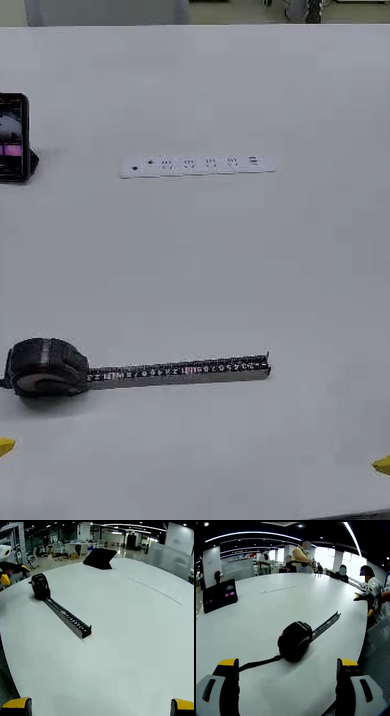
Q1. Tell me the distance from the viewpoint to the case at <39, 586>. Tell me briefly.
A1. 14.3 inches from the camera.

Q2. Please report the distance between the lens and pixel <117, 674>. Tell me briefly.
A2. Somewhere near 7.1 inches.

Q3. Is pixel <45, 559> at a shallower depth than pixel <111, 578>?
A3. no

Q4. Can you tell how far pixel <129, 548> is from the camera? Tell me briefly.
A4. Close to 195.9 inches.

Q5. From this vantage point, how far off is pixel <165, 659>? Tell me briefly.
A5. 7.9 inches, roughly.

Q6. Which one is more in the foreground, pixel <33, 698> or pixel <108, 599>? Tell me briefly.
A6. Pixel <33, 698>, I think.

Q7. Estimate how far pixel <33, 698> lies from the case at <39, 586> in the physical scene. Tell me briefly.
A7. Best guess: 13.1 inches.

